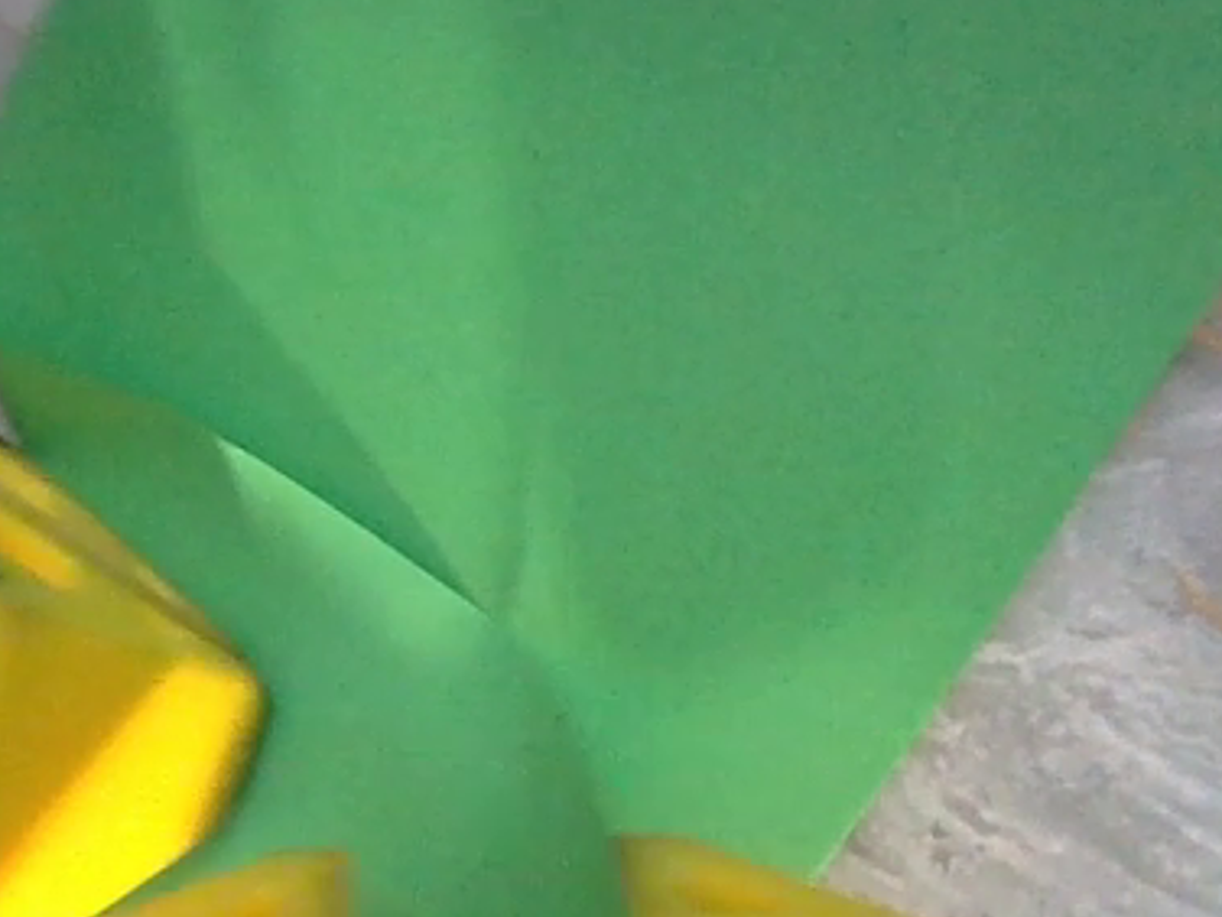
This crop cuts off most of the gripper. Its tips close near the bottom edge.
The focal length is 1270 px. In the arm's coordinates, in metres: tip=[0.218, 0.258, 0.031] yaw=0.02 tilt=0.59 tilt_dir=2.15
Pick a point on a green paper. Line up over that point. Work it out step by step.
Green paper: pixel (671, 115)
Going straight down, the gripper lands at: (546, 845)
Offset right in the picture ≈ 0.013 m
Offset up in the picture ≈ 0.061 m
Picture right, in the arm's axes = (cos(yaw), sin(yaw)) = (cos(0.02), sin(0.02)) = (1.000, 0.020)
Picture up, in the arm's axes = (-sin(yaw), cos(yaw)) = (-0.020, 1.000)
Move = offset right * picture right + offset up * picture up = 0.013 * (1.000, 0.020) + 0.061 * (-0.020, 1.000) = (0.012, 0.061) m
New position = tip + move = (0.218, 0.258) + (0.012, 0.061) = (0.230, 0.319) m
Distance to move = sqrt(0.012^2 + 0.061^2) = 0.062 m
Lined up before the move (within 0.02 m)? 0.062 >= 0.02, so no
